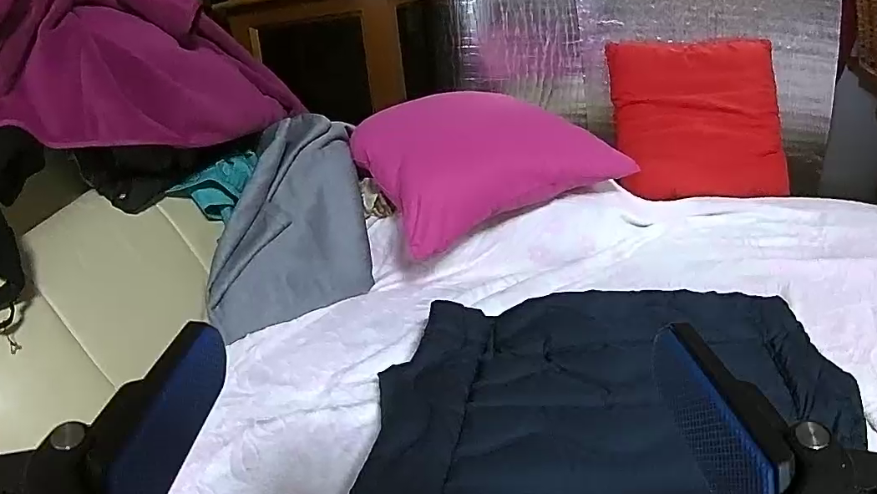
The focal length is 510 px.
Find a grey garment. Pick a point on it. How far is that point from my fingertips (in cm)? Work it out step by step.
Where the fingertips would meet: pixel (434, 313), depth ~ 13.1 cm
Grey garment: pixel (293, 249), depth ~ 80.2 cm
Forward = object depth - fingertip depth = 80.2 - 13.1 = 67.1 cm
Right of the fingertips ~ -22.9 cm
Down from the fingertips ~ 7.8 cm
Total distance = sqrt(forward**2 + right**2 + down**2) = sqrt(67.1**2 + (-22.9)**2 + 7.8**2) = 71.3 cm
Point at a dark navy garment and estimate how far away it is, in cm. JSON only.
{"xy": [529, 434], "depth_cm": 42.0}
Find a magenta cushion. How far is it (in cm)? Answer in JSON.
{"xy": [451, 159], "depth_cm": 79.4}
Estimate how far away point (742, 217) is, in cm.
84.9
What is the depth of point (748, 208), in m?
0.870
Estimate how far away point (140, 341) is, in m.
0.611
